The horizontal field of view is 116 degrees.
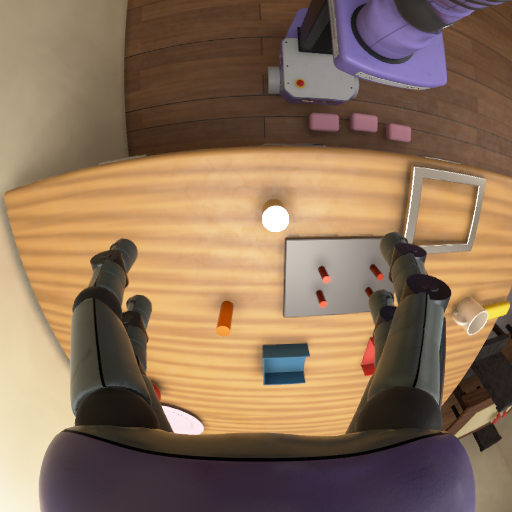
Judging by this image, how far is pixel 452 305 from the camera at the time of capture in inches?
23.43

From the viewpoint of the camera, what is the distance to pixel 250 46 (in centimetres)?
103.0

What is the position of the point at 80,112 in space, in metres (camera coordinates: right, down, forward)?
(-0.762, -0.623, 0.789)

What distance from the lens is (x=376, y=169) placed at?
1.465 feet

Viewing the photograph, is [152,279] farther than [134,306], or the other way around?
[152,279]

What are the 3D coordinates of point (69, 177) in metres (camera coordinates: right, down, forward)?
(-0.426, -0.179, 0.449)

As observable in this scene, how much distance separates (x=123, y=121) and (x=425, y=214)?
1.497 meters

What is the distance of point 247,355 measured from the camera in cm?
65.8

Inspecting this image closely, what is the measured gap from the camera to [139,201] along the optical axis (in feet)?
1.570

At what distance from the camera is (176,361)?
67.8cm

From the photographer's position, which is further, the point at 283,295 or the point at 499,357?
the point at 499,357

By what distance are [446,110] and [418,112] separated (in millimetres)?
248

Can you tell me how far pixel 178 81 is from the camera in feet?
3.648

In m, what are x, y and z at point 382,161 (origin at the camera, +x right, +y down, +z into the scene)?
(0.253, -0.189, 0.439)

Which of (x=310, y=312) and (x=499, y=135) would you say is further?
(x=499, y=135)

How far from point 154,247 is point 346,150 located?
44.5cm

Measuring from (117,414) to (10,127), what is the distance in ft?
3.105

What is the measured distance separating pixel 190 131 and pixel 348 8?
42.42 inches

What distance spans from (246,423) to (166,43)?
1906 mm

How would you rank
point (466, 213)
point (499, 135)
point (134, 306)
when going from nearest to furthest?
point (134, 306) < point (466, 213) < point (499, 135)

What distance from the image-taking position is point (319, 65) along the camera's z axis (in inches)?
34.66

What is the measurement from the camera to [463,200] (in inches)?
18.19

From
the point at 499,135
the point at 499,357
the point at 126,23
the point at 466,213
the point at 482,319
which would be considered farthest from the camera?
the point at 499,357
